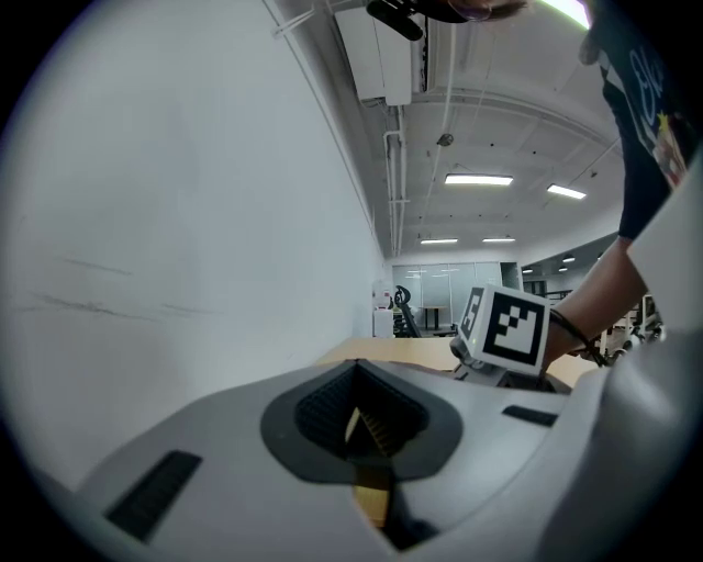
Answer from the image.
Say which is nearer to the lens: pixel (257, 202) or pixel (412, 135). Answer in JSON. Answer: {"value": "pixel (257, 202)"}
Say which is nearer to the lens: pixel (366, 217) or pixel (381, 156). Answer in JSON. Answer: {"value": "pixel (366, 217)"}
Say which is nearer to the lens: pixel (303, 233) or pixel (390, 179). Answer in JSON. Answer: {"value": "pixel (303, 233)"}
distance camera pixel (294, 311)
Give it in meters. Roughly is fine. Answer in JSON. Answer: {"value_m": 0.5}
How far is it from pixel (390, 179) over to pixel (381, 156) in meters? Roughly is fine. Answer in JSON. Answer: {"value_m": 0.9}
What's the as-the-crow-flies distance from pixel (412, 135) to pixel (366, 217) in meters? Roughly is fine. Answer in JSON. Answer: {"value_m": 1.6}
